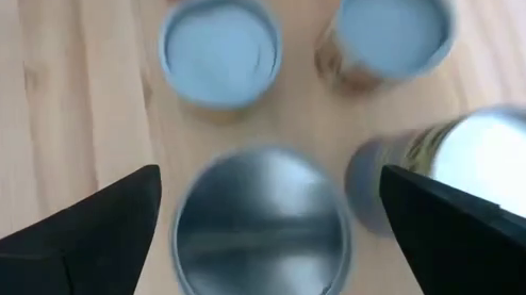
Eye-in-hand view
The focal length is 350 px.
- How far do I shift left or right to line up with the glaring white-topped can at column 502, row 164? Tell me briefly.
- Estimate: 0.09 metres to the right.
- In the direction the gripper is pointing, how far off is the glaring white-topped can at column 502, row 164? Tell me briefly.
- Looks like 0.02 metres.
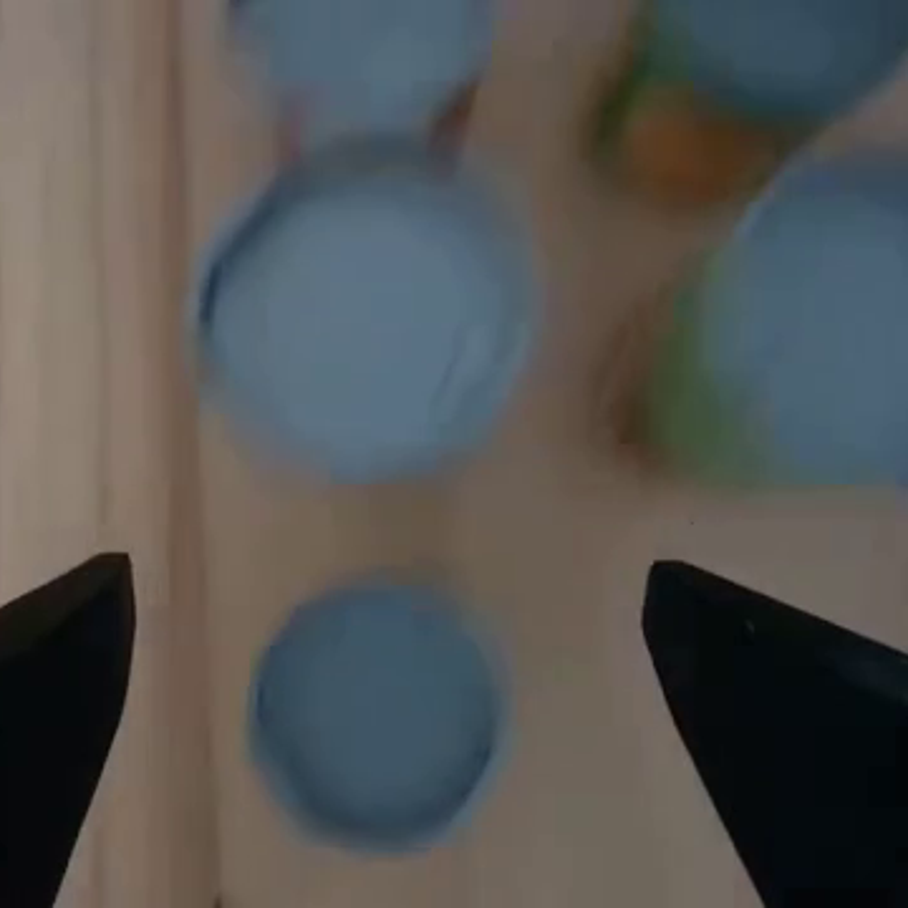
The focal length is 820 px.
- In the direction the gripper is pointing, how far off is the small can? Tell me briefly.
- Looks like 0.07 metres.
